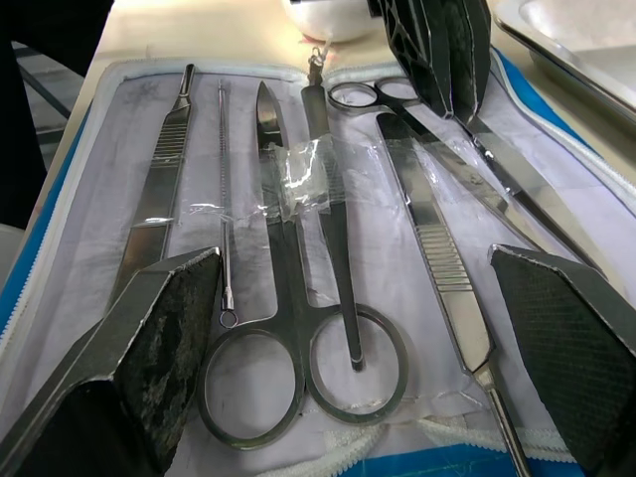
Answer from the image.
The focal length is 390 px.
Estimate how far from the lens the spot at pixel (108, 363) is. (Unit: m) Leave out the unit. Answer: 0.055
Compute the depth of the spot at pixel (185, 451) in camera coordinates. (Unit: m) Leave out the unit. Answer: 0.074
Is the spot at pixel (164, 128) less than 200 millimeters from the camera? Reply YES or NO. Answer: YES.
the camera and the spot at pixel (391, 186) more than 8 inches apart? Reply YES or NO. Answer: NO.
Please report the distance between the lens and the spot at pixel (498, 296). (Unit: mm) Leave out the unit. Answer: 103
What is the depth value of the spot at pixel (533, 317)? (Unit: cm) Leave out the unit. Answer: 8.5
